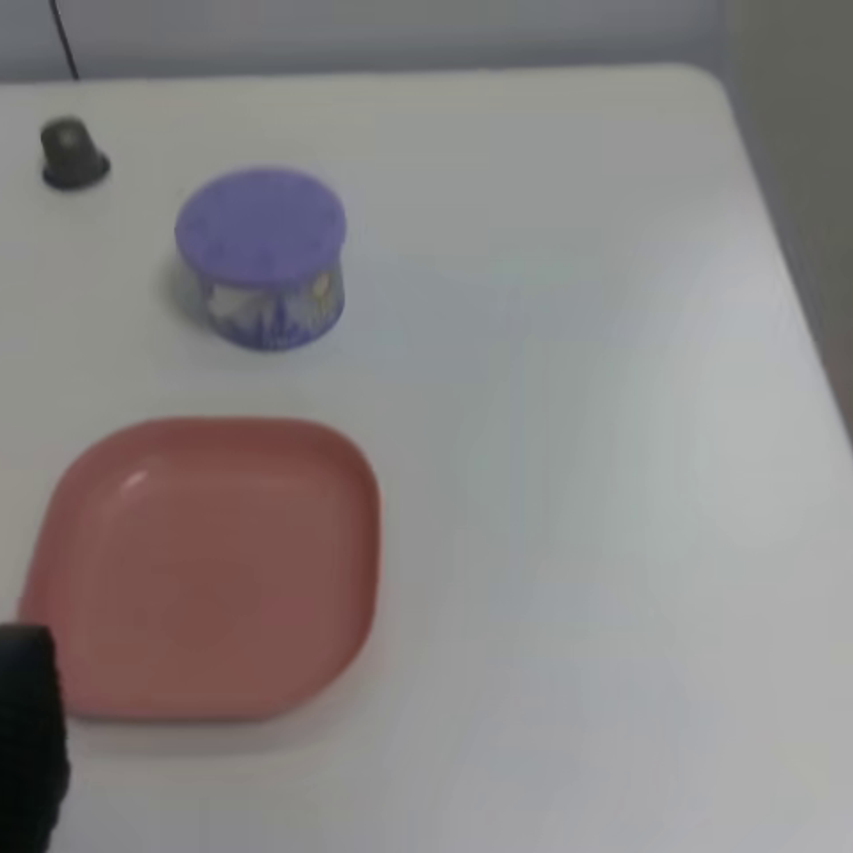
From the fingertips, the nearer of the pink plate at (201, 581) and the lid at (258, 230) is the pink plate.
